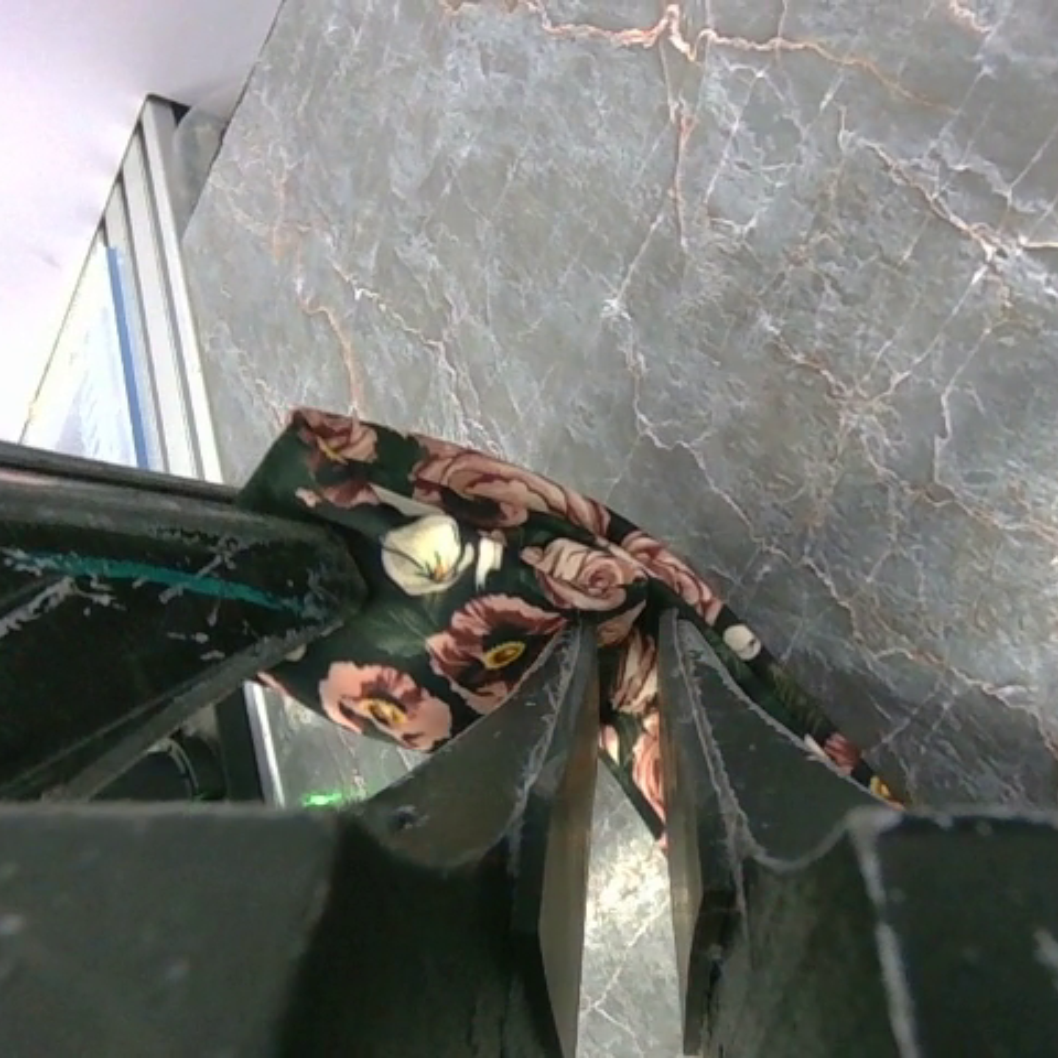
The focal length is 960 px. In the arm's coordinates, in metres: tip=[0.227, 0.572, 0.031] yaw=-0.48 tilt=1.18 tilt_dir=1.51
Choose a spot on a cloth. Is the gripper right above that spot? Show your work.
Cloth: at (494, 556)
Where the gripper would land: (626, 639)
Offset right in the image ≈ -0.005 m
Offset up in the image ≈ 0.011 m
Image right, in the arm's axes = (cos(yaw), sin(yaw)) = (cos(-0.48), sin(-0.48)) = (0.887, -0.462)
Image up, in the arm's axes = (-sin(yaw), cos(yaw)) = (0.462, 0.887)
Move = offset right × image right + offset up × image up = -0.005 × (0.887, -0.462) + 0.011 × (0.462, 0.887) = (0.001, 0.012) m
Target = tip + move = (0.227, 0.572) + (0.001, 0.012) = (0.228, 0.584) m
Length of the move = √(0.001² + 0.012²) = 0.012 m
Lined up (within 0.02 m)? 0.012 < 0.02, so yes
